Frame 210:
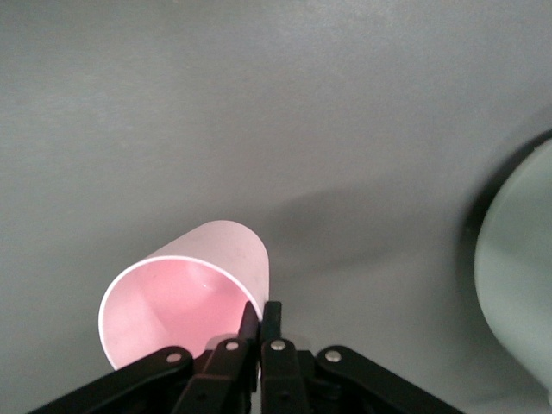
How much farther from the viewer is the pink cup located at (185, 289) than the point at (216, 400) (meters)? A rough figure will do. 0.12 meters
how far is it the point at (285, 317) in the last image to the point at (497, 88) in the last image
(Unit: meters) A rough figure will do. 0.27 meters
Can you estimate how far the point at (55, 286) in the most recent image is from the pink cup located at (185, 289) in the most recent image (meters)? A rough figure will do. 0.19 meters
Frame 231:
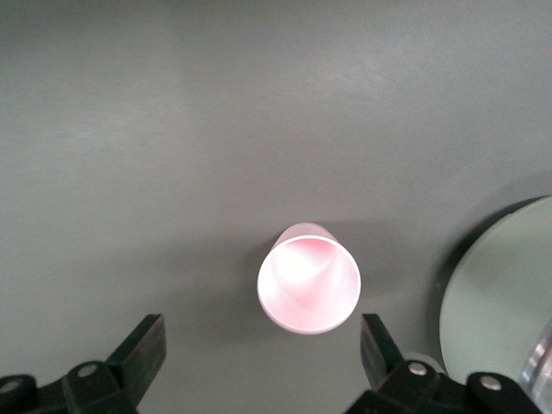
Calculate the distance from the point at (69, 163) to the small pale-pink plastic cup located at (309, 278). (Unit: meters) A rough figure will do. 0.26 meters
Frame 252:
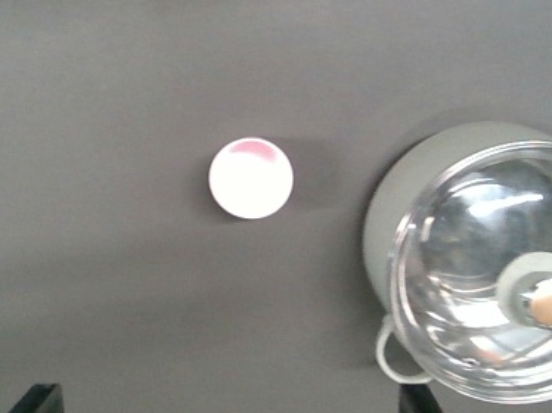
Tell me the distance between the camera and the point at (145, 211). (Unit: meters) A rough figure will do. 0.63 meters
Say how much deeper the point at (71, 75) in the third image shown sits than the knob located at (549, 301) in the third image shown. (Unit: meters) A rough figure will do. 0.13 meters
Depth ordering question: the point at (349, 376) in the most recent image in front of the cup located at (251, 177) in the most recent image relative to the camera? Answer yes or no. no
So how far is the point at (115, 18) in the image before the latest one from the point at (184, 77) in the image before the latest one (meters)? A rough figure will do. 0.08 meters
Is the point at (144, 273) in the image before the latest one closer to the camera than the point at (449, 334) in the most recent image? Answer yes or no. yes
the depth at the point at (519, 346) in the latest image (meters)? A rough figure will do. 0.51 meters
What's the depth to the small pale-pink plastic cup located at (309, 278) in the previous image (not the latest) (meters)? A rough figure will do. 0.31 meters
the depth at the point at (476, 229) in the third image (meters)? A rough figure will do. 0.60 meters
